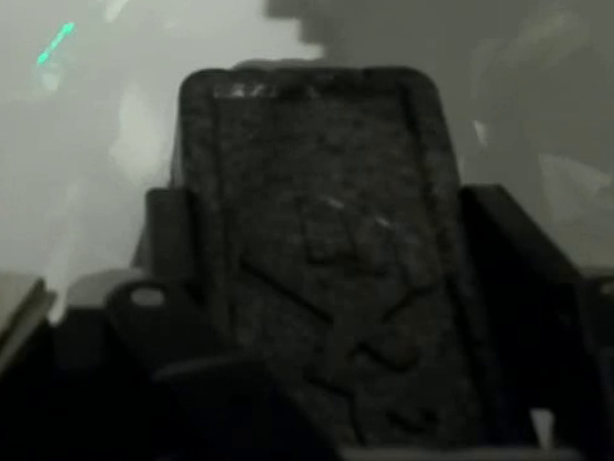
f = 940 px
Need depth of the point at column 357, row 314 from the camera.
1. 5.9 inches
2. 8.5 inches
1.
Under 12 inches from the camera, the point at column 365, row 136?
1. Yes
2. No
1.
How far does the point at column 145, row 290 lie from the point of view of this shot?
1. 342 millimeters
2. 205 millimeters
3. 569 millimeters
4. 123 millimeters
4.
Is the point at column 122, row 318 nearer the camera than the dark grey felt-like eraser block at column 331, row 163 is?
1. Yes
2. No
1.
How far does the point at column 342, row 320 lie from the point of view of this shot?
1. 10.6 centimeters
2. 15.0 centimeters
2.
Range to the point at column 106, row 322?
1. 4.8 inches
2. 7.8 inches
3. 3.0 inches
1.
